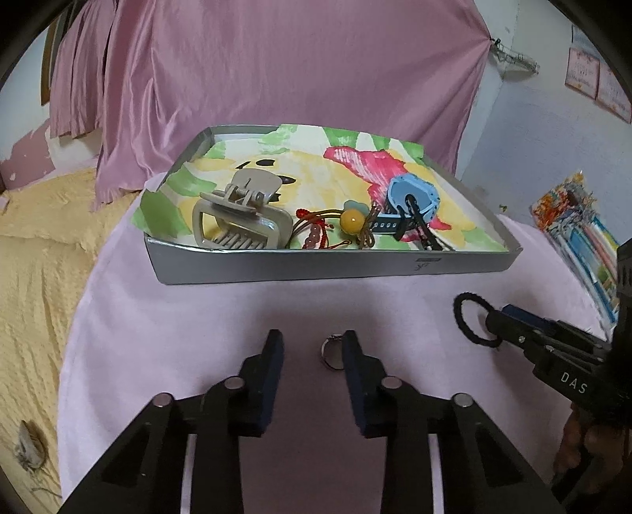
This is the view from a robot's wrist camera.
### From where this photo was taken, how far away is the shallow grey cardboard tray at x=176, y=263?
Approximately 4.8 inches.

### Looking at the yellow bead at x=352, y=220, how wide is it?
Approximately 0.7 inches.

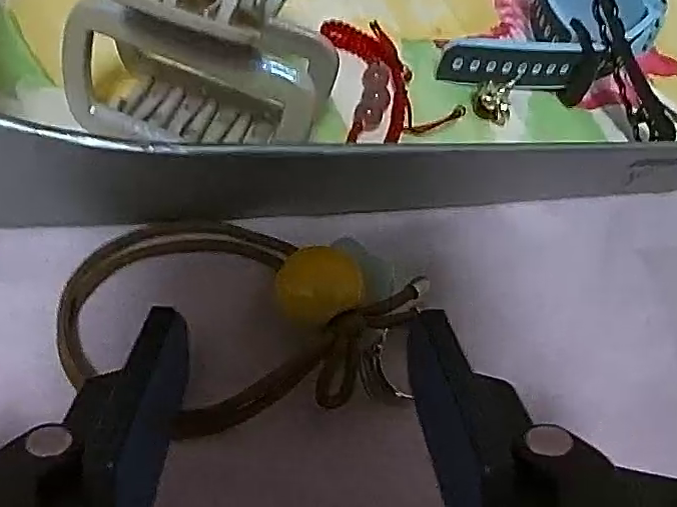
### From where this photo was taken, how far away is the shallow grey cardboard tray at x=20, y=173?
Approximately 4.6 inches.

